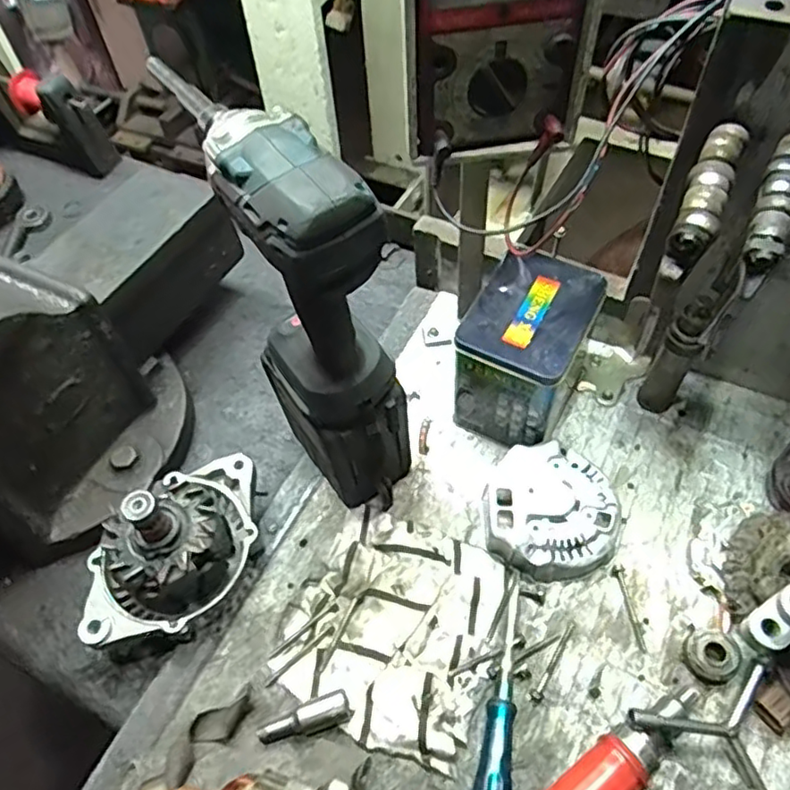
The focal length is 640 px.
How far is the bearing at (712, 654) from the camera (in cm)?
47.6
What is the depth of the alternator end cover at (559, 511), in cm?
54.0
